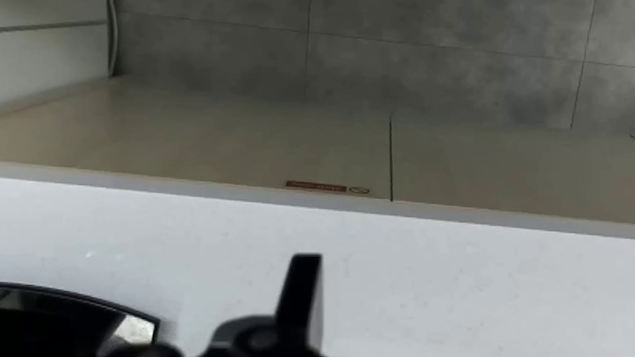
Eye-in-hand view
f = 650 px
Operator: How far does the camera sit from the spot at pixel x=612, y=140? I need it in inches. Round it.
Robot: 50 inches
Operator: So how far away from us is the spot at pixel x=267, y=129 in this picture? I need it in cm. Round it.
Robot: 107 centimeters
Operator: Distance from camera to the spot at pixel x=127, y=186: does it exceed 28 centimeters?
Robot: Yes
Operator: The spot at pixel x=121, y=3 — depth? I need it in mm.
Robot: 1527 millimeters
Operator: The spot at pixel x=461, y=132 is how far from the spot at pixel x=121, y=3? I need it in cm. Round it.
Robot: 83 centimeters
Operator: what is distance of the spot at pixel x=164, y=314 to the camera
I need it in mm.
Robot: 663 millimeters
